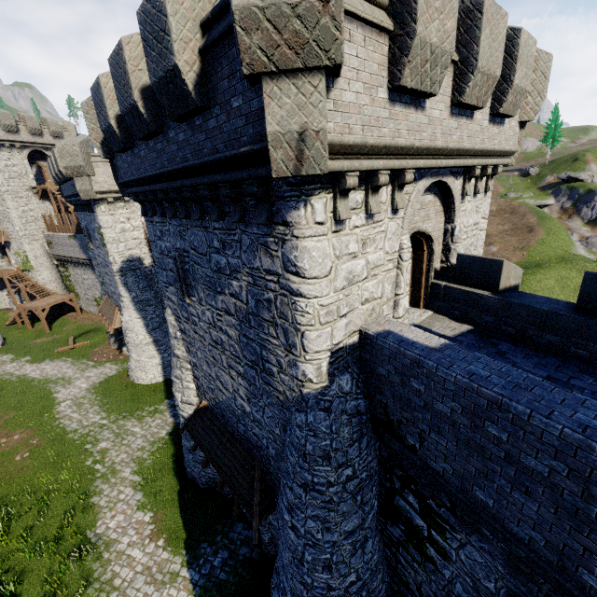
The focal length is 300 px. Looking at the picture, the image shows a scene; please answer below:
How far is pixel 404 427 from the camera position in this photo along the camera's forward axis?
6680mm

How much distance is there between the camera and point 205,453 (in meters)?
11.9

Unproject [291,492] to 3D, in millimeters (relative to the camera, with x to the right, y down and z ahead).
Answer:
(-188, 5228, 8023)

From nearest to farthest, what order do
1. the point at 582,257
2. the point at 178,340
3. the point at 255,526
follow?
the point at 255,526 < the point at 178,340 < the point at 582,257

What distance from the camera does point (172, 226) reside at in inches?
398

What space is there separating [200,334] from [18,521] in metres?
13.5

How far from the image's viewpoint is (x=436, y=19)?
16.1 feet

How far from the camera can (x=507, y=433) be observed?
4664mm

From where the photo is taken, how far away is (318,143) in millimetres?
4438

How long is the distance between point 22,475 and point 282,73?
23.2 meters

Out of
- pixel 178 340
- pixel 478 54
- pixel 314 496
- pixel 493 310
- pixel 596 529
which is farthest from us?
pixel 178 340

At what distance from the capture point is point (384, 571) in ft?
31.2

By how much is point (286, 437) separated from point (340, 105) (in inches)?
301

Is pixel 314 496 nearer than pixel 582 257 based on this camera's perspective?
Yes

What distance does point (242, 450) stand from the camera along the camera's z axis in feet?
34.9

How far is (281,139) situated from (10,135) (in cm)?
4601

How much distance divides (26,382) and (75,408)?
299 inches

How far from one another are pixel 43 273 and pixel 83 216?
19.6m

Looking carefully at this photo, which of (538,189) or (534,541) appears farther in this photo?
(538,189)

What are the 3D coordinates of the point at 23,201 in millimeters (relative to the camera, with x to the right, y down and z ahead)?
(-32470, -11411, 35281)

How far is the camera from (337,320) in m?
6.55

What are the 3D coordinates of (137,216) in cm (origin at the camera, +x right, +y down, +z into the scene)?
(-1139, -578, 2112)

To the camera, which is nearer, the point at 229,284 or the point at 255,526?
the point at 229,284
